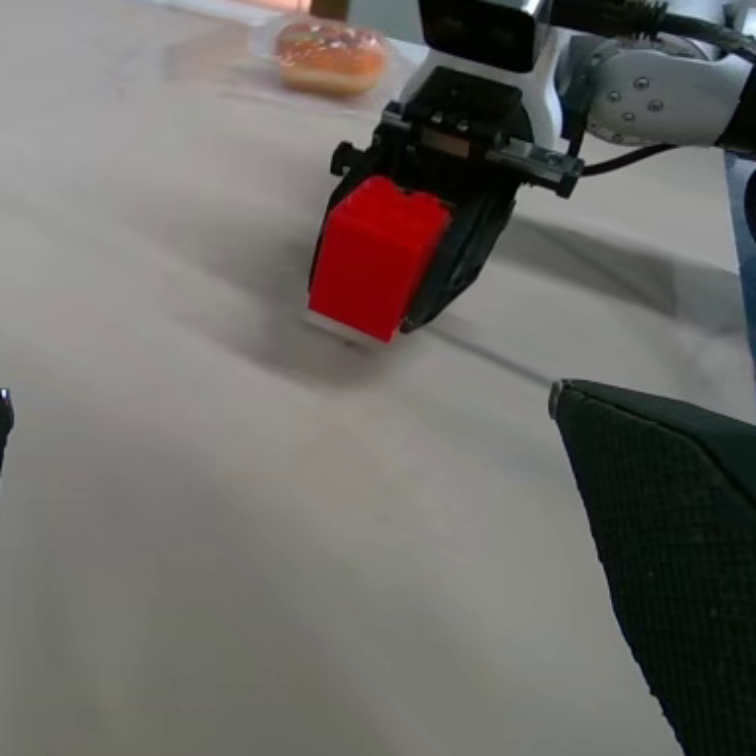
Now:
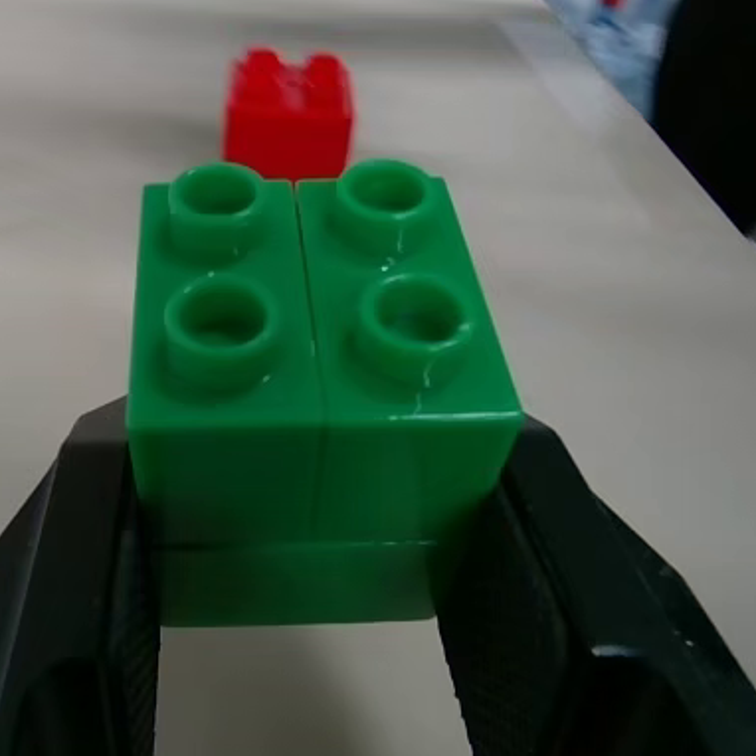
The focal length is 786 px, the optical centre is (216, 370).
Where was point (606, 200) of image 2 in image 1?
hidden
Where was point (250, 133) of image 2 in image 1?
[356, 280]
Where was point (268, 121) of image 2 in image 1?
[370, 275]
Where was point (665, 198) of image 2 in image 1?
hidden
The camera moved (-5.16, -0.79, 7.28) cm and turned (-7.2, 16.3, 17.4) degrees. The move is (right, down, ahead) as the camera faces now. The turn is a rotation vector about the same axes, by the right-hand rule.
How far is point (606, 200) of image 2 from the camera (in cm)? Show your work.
Same point in image 1: hidden, so can't triangulate
Depth by eye: about 23.2 cm
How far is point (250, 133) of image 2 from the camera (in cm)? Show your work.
Same point in image 1: (356, 280)
Lens distortion: small
With the camera's turn undone = (356, 280) rotated by (7.2, -16.3, -17.4) degrees = (85, 175)
Disparity in x = 85 - 250 = -165 px
Pixels from centre = 85 - 216 = -131 px
Depth = (focal length * move right - pixels from centre * move ahead) / disparity = (786 * (-5.16) - (-131) * 7.28) / (-165) = (-4055.76 - (-953.68)) / (-165) = -3102.08 / (-165) = 18.8 cm
